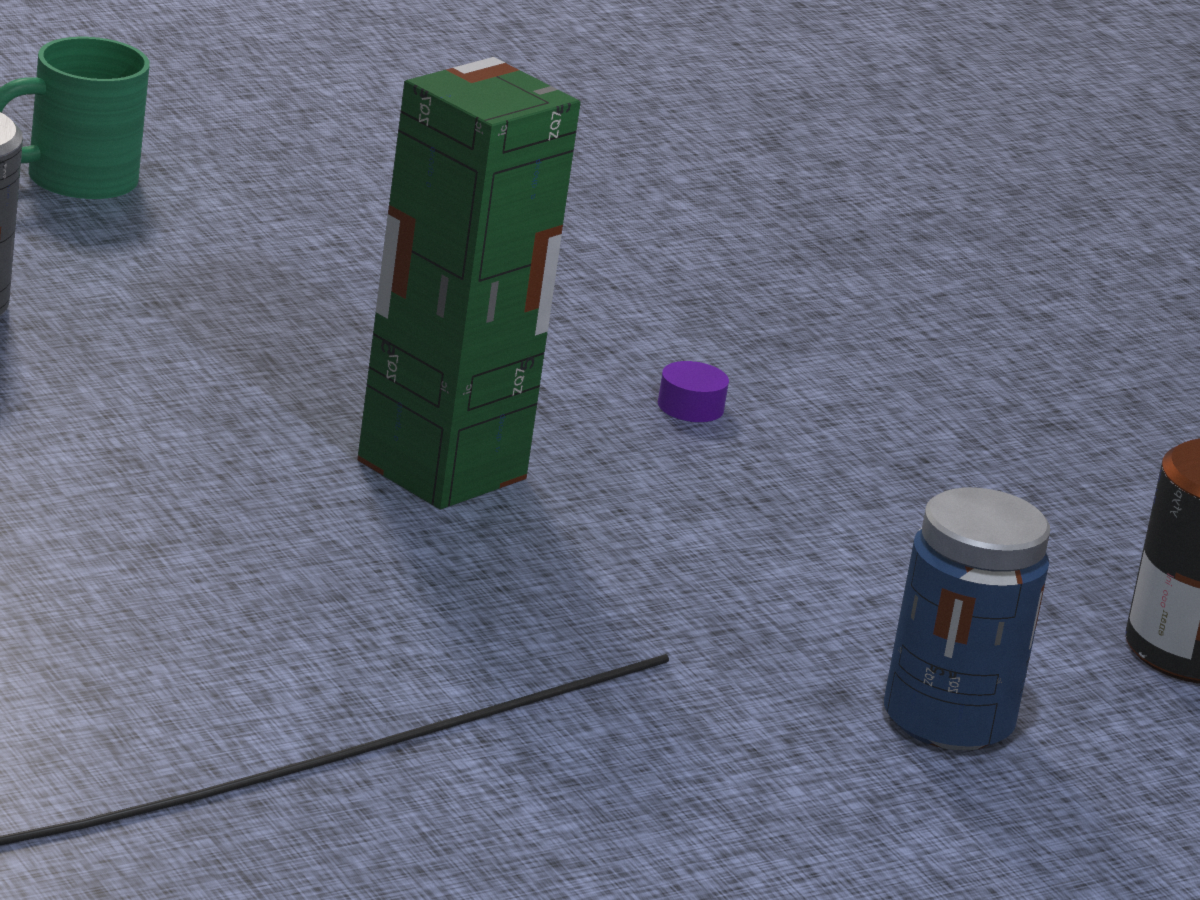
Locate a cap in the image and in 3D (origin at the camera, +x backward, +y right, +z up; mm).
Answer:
(693, 391), at (-2519, 52, 33)

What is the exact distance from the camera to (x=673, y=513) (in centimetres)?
242.8

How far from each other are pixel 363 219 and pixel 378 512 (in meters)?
0.369

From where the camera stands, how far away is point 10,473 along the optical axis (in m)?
2.368

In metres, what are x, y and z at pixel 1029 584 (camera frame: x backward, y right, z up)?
(-2.204, 0.210, -0.066)

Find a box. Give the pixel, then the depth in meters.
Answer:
(467, 280), 2.335 meters

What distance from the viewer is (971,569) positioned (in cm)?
219.7

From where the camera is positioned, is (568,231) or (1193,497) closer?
(1193,497)

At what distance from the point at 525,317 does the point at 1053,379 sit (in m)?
0.402

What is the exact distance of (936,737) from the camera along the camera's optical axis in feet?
7.337

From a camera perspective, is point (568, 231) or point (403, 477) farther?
point (568, 231)

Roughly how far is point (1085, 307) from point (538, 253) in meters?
0.495

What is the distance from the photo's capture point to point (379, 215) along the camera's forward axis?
271.8 cm

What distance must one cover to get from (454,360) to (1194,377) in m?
0.529

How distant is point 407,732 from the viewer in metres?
2.181

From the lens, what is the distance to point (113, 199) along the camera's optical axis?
268.7 cm

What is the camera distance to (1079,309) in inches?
107.61

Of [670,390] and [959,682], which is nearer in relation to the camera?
[959,682]

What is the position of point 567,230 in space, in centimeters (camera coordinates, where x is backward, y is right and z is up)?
(-273.5, -2.0, 13.3)
